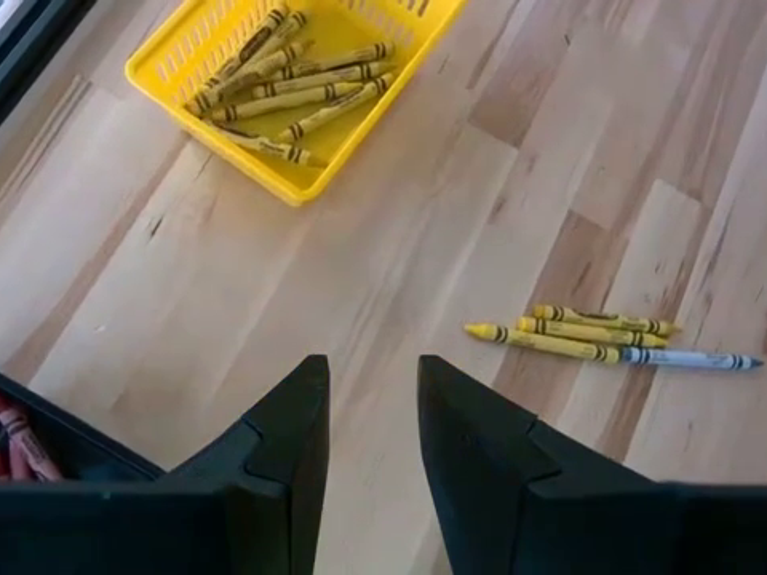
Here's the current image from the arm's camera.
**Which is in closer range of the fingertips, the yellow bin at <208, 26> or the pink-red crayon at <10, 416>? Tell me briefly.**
Should be the pink-red crayon.

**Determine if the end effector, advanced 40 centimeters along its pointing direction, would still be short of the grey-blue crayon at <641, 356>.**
No

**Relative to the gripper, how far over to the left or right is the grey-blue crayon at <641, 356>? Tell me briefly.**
Close to 17.2 centimeters right.

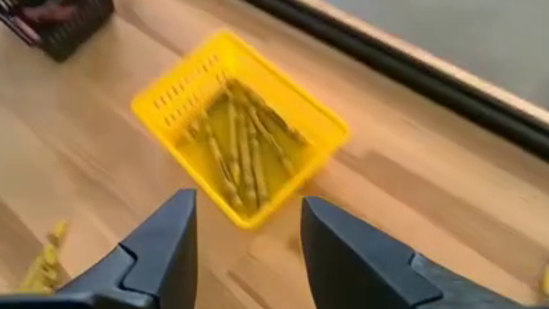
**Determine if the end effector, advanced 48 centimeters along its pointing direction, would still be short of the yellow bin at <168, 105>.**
No

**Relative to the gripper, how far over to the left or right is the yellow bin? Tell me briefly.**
Close to 5.6 centimeters left.

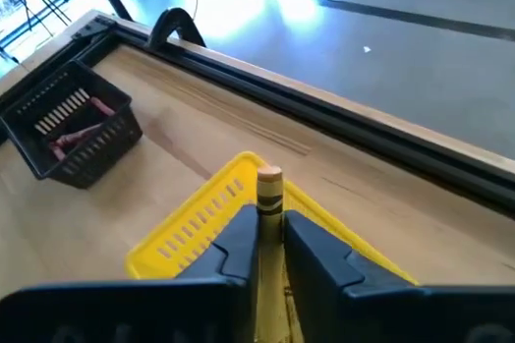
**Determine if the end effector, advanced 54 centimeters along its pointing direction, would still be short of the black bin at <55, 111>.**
No

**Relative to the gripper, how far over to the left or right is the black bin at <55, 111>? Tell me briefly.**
Close to 25.5 centimeters left.

